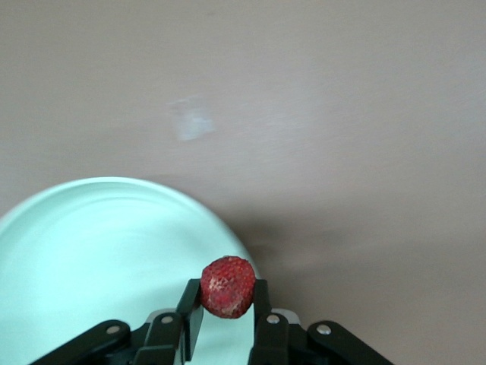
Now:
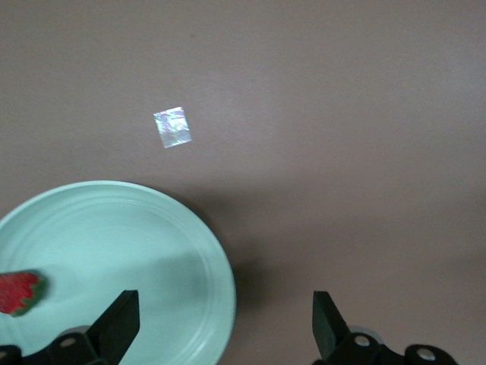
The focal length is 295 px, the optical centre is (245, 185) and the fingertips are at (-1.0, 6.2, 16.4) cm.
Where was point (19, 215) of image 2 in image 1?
[21, 217]
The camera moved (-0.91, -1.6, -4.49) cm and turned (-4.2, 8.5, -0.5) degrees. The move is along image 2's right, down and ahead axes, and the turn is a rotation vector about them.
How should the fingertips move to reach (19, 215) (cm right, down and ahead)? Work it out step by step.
Same point in image 1: (21, 217)
Lens distortion: small
With the camera's turn undone = (21, 217) rotated by (4.2, -8.5, 0.5) degrees = (-56, 196)
Disparity in x = -56 - 19 = -75 px
Pixels from centre = -56 - 245 = -301 px
Depth = (focal length × move right - pixels from centre × move ahead) / disparity = (295 × (-0.91) - (-301) × (-4.49)) / (-75) = (-268.45 - 1351.49) / (-75) = -1619.94 / (-75) = 21.6 cm
Right of the camera ≈ -16.7 cm
Down from the camera ≈ 2.2 cm
From the fingertips = (right, down, depth) - fingertips = (-16.7, 2.2, 21.6) - (-1.0, 6.2, 16.4) = (-15.7, -4.0, 5.2) cm
Between the fingers? no
